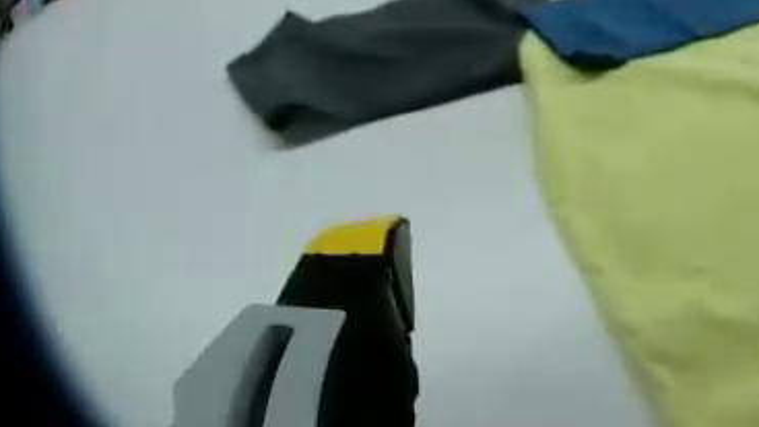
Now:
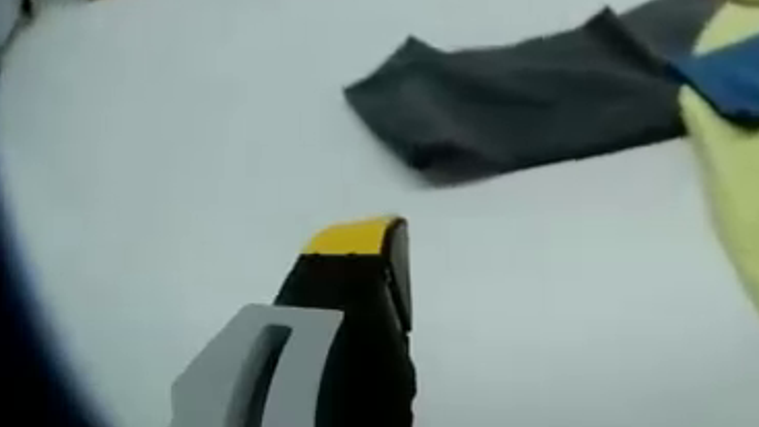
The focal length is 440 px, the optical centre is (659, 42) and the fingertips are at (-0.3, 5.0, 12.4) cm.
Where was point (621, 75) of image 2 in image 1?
[472, 26]
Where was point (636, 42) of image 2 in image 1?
out of view
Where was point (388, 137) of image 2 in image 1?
[257, 105]
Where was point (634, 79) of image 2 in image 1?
[483, 29]
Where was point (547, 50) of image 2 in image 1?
[405, 9]
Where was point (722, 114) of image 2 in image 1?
[561, 57]
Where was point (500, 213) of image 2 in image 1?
[345, 167]
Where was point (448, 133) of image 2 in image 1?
[307, 96]
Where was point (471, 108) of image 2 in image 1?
[330, 71]
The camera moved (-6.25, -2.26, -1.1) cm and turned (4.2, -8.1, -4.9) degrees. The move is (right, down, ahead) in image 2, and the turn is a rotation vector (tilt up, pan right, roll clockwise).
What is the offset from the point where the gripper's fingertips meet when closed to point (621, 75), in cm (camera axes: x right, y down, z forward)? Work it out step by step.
Match in image 1: (472, 26)
Lens distortion: too large to triangulate
Depth ~ 31.8 cm
Right of the camera = (x - centre x) * depth / focal length = (621 - 659) * 31.8 / 440 = -2.7 cm
Down from the camera = (y - centre y) * depth / focal length = (75 - 42) * 31.8 / 440 = 2.4 cm
From the fingertips = (right, down, depth) - fingertips = (-2.7, 2.4, 31.8) - (-0.3, 5.0, 12.4) = (-2.4, -2.6, 19.4) cm
Would closing now pinch that exact spot? no
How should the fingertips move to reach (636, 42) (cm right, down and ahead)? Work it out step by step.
Match in image 1: out of view, so can't triangulate
Depth ~ 34.2 cm
Right of the camera = (x - centre x) * depth / focal length = (636 - 659) * 34.2 / 440 = -1.8 cm
Down from the camera = (y - centre y) * depth / focal length = (42 - 42) * 34.2 / 440 = 0.0 cm
From the fingertips = (right, down, depth) - fingertips = (-1.8, 0.0, 34.2) - (-0.3, 5.0, 12.4) = (-1.5, -5.0, 21.8) cm
Would closing now pinch that exact spot? no
